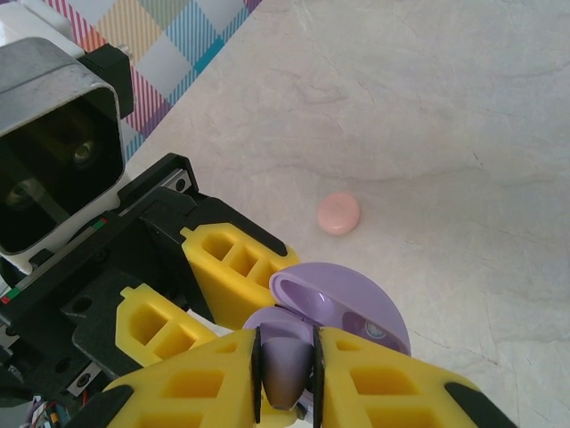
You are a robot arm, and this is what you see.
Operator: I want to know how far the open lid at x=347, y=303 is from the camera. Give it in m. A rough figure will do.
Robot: approx. 0.10 m
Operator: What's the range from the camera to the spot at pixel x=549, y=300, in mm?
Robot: approx. 285 mm
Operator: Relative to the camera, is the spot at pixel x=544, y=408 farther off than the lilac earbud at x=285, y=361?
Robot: yes
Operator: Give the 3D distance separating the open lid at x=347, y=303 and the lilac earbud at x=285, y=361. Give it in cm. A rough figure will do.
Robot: approx. 3 cm
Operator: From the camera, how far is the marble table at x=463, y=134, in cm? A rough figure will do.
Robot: approx. 38 cm
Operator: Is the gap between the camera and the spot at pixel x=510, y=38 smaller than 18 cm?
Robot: no
